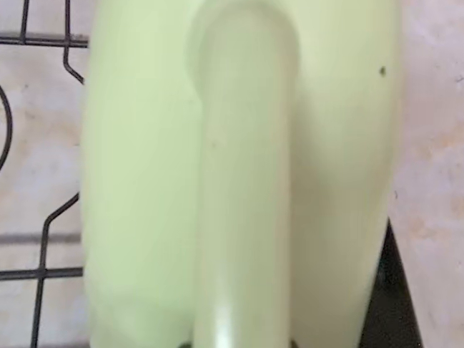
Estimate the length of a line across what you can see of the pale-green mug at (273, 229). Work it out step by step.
Actual size ≈ 6.9 cm
Opposite edges: (82, 210), (381, 241)
Apparent size = √((381 − 82)² + (241 − 210)²) = 301 px
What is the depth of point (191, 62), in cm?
8.7
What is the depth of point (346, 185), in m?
0.099
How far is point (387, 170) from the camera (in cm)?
10.7
